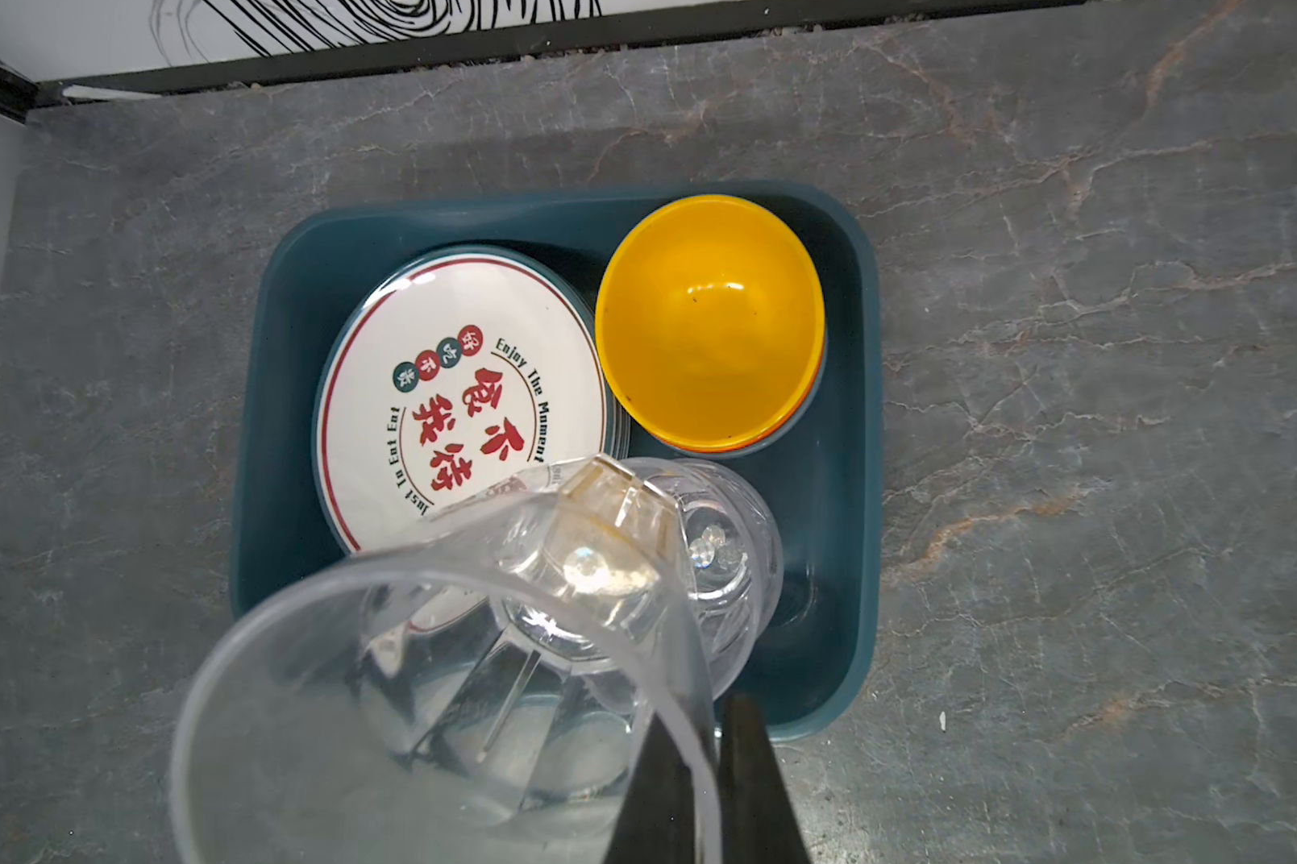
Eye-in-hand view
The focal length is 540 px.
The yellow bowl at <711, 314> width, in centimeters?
About 11.1 cm.
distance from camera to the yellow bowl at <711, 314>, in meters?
About 0.289 m.
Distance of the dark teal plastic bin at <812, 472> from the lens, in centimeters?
About 31.2 cm.
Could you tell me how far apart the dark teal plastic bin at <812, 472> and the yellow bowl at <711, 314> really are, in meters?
About 0.103 m.
